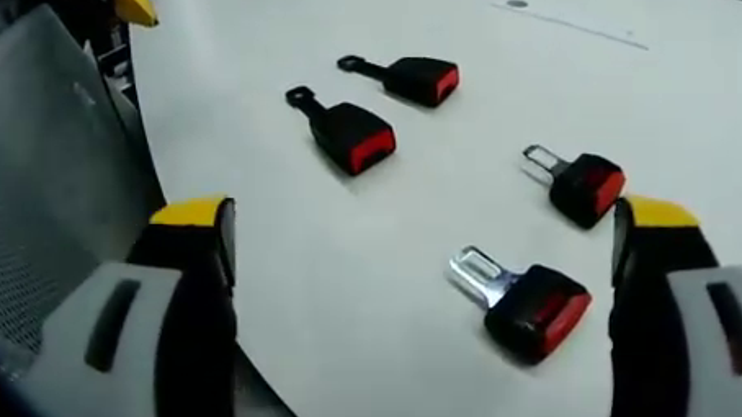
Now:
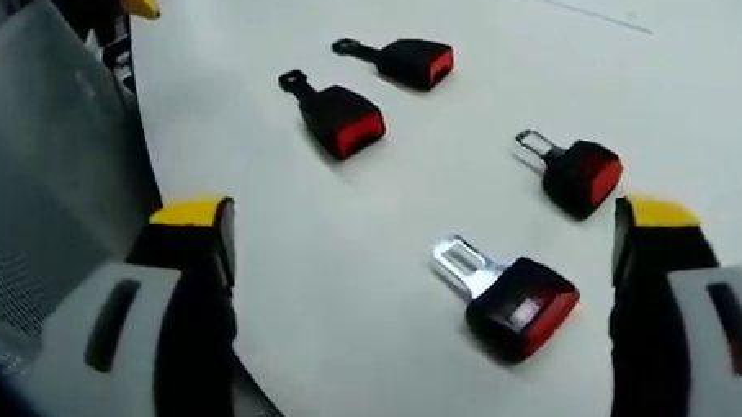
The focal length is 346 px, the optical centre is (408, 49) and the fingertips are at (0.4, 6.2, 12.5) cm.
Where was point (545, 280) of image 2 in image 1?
[559, 285]
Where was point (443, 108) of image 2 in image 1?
[450, 124]
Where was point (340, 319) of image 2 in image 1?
[359, 330]
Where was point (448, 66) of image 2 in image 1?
[454, 83]
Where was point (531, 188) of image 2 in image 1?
[539, 200]
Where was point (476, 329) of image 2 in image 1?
[494, 334]
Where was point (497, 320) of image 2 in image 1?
[516, 324]
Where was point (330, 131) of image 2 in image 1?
[343, 147]
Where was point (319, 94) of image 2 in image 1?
[328, 110]
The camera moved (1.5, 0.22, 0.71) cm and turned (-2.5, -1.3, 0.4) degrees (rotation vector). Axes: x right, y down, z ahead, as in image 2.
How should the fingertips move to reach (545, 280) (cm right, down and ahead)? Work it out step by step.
Same point in image 1: (559, 285)
Lens distortion: too large to triangulate
Depth by eye ≈ 13.4 cm
Right of the camera ≈ 6.8 cm
Down from the camera ≈ 11.5 cm
From the fingertips = (right, down, depth) - fingertips = (6.8, 11.5, 13.4) - (0.4, 6.2, 12.5) = (6.4, 5.3, 0.9) cm
Between the fingers? no
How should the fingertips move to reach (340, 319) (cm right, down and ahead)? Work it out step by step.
Same point in image 1: (359, 330)
Lens distortion: too large to triangulate
Depth by eye ≈ 14.7 cm
Right of the camera ≈ -3.8 cm
Down from the camera ≈ 15.1 cm
From the fingertips = (right, down, depth) - fingertips = (-3.8, 15.1, 14.7) - (0.4, 6.2, 12.5) = (-4.2, 8.9, 2.2) cm
Between the fingers? no
